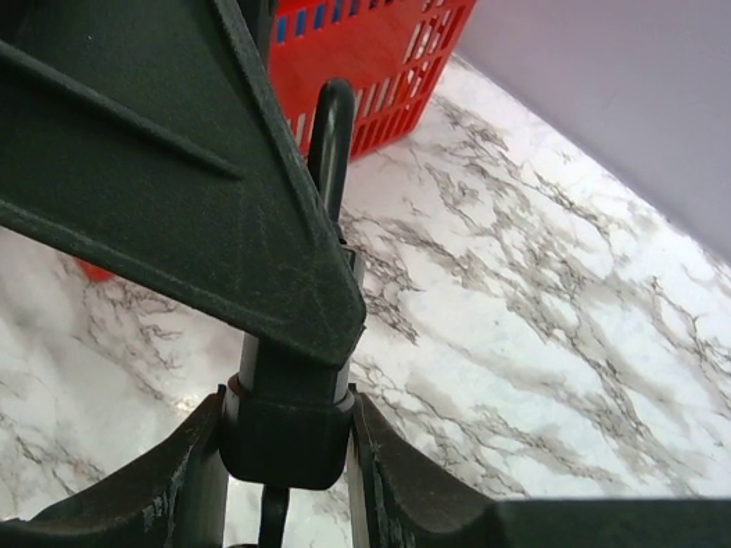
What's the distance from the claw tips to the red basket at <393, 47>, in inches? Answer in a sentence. The distance from the fingertips to the red basket at <393, 47> is 15.7in.
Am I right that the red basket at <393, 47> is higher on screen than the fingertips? Yes.
